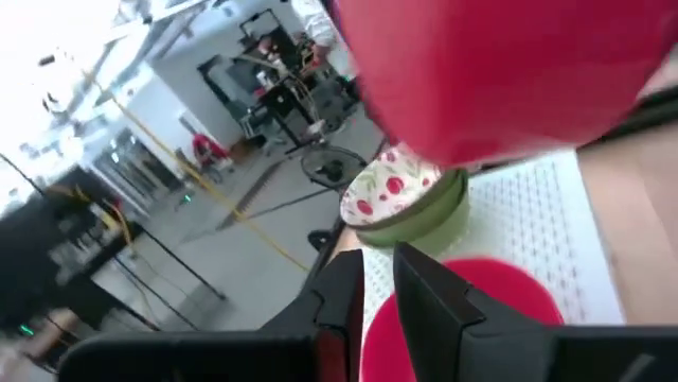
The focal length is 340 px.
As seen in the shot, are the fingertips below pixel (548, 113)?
yes
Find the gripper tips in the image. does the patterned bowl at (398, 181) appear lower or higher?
higher
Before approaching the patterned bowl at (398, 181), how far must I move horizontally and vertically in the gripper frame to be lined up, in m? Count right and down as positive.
(+0.050, +0.057)
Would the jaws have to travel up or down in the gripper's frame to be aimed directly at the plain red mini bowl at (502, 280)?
down
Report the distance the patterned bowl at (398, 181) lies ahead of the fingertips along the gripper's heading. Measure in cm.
25.1
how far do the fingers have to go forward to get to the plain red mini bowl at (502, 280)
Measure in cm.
8.5
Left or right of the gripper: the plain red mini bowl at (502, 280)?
right
